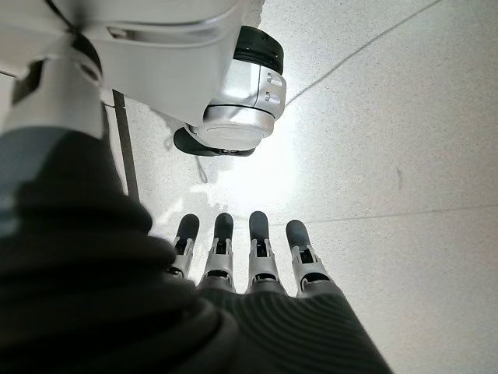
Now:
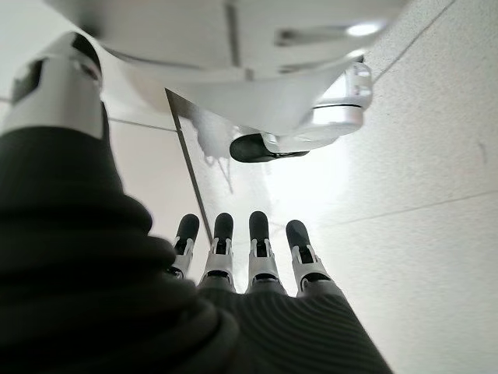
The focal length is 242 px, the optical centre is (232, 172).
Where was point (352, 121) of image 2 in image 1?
[262, 126]
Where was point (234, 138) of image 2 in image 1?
[181, 126]
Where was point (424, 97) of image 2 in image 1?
[359, 121]
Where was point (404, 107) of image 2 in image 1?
[340, 126]
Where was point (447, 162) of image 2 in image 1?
[368, 182]
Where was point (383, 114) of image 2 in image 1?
[322, 130]
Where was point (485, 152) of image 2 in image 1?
[401, 179]
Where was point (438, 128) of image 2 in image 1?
[366, 151]
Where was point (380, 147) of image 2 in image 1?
[314, 160]
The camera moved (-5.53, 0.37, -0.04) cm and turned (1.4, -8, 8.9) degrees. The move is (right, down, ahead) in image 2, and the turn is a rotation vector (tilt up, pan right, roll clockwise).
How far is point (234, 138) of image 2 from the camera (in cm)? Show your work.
Same point in image 1: (181, 126)
Lens distortion: small
With the camera's turn undone = (181, 126) rotated by (-1.4, 8, -8.9) degrees = (210, 139)
Shift in x = 210 − 234 = -24 px
Pixels from centre = 210 − 232 = -22 px
Depth = (focal length × move right − pixels from centre × move ahead) / shift = (242 × (-5.53) − (-22) × (-0.04)) / (-24) = (-1338.26 − 0.88) / (-24) = -1339.14 / (-24) = 55.8 cm
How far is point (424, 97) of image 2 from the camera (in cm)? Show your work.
Same point in image 1: (359, 121)
Lens distortion: too large to triangulate
Depth ≈ 50.0 cm
